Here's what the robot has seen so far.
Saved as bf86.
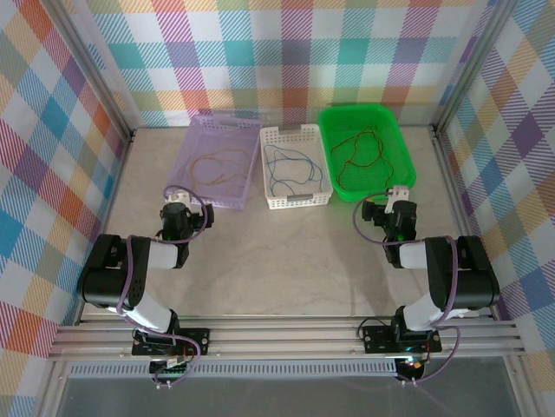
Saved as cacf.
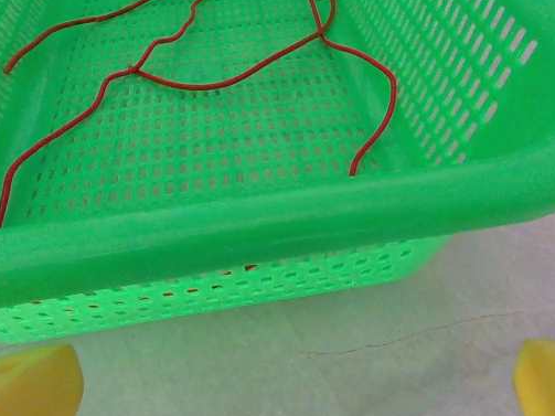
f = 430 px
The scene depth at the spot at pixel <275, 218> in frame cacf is 8.8 cm.
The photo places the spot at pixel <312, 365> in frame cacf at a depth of 15.6 cm.
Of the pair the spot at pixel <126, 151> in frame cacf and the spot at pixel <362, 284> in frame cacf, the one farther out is the spot at pixel <126, 151> in frame cacf.
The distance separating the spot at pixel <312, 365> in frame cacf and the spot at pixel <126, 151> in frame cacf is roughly 14.1 cm.
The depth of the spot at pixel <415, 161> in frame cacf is 20.1 cm.
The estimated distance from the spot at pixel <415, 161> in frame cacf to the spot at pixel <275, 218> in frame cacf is 13.2 cm.
